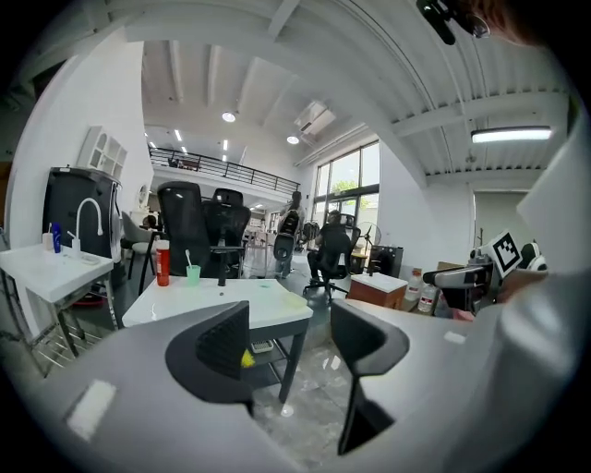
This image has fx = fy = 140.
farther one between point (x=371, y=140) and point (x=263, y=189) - point (x=263, y=189)
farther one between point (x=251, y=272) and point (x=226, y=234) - point (x=251, y=272)
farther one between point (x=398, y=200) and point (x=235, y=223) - point (x=398, y=200)
